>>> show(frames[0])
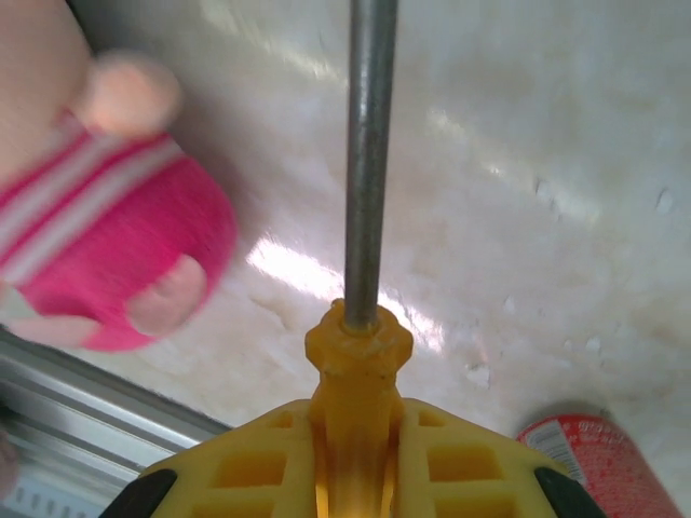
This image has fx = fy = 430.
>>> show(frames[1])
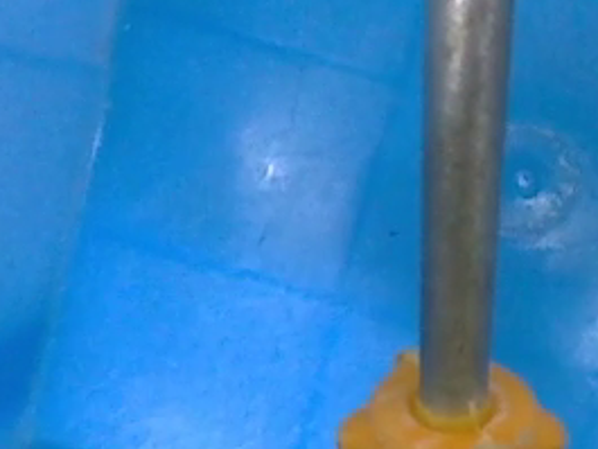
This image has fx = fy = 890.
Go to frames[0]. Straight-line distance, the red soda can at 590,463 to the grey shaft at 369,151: 19.4 centimetres.
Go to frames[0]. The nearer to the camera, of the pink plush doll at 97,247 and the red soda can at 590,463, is the pink plush doll.
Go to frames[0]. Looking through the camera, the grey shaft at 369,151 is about 5.7 centimetres away.
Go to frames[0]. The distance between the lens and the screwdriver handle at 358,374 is 6.9 centimetres.
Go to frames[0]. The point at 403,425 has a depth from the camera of 7.8 centimetres.
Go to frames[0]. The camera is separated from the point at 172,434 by 25.6 centimetres.
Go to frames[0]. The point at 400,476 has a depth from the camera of 6.2 centimetres.
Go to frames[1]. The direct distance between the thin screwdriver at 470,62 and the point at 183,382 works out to 9.6 centimetres.
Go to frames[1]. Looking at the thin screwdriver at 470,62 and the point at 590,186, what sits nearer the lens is the thin screwdriver at 470,62.
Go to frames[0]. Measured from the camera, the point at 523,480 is 6.1 centimetres away.
